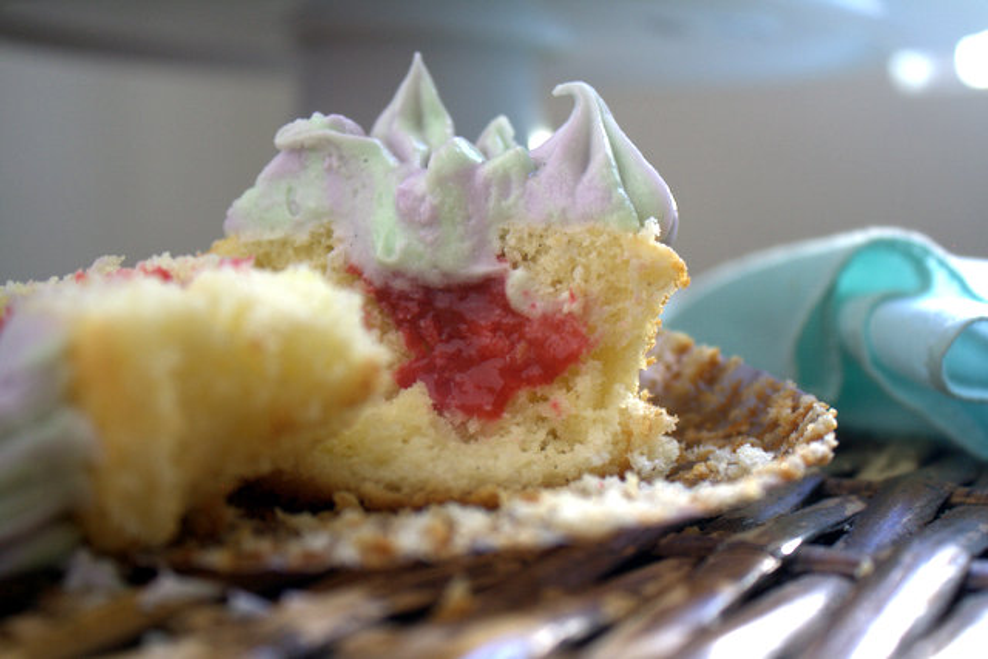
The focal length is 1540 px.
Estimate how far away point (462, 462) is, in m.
0.208
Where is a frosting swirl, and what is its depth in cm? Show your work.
Pixel: (446, 185)
Edge pixels: (230, 207), (659, 176)
Apparent span = √((659 − 230)² + (207 − 176)²) = 430 px
Real span ≈ 6.1 cm
Distance = focal length × real span / apparent span = 1540 × 6.1 / 430 = 21.8 cm
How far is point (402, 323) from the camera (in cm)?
22.3
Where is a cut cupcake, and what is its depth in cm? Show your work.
Pixel: (477, 294)
Edge pixels: (338, 118), (616, 474)
Apparent span = √((616 − 338)² + (474 − 118)²) = 452 px
Real span ≈ 6.4 cm
Distance = focal length × real span / apparent span = 1540 × 6.4 / 452 = 21.8 cm
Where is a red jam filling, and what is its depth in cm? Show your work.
Pixel: (477, 344)
Edge pixels: (374, 298), (575, 361)
Apparent span = √((575 − 374)² + (361 − 298)²) = 211 px
Real span ≈ 3.0 cm
Distance = focal length × real span / apparent span = 1540 × 3.0 / 211 = 21.9 cm
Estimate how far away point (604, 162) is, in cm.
21.5
